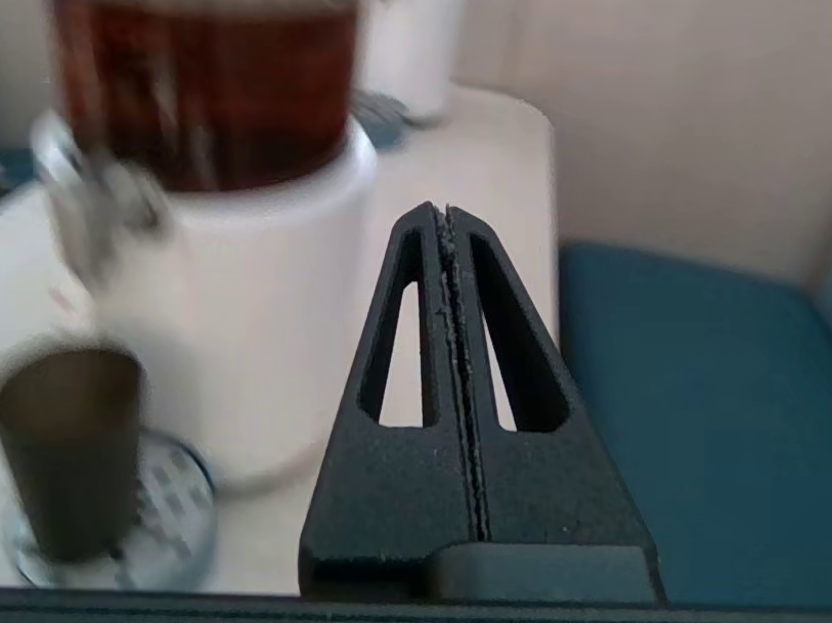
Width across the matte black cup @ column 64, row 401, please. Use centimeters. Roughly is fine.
6 centimeters
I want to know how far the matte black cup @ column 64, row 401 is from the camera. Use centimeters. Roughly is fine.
36 centimeters
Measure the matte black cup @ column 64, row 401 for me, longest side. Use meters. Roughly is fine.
0.12 meters
